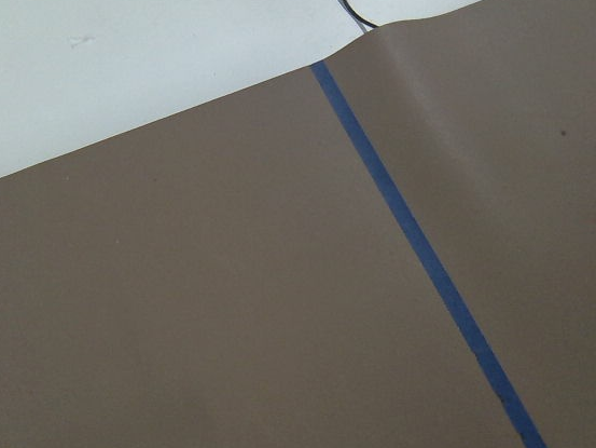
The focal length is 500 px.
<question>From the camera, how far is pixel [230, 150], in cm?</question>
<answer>roughly 32cm</answer>
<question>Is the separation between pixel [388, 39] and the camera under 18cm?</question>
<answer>no</answer>
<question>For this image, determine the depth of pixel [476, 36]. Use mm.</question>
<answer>roughly 357mm</answer>
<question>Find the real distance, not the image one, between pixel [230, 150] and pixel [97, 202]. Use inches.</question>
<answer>roughly 4in</answer>
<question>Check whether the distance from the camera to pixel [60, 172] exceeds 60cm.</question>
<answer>no</answer>
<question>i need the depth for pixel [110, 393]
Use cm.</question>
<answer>roughly 27cm</answer>
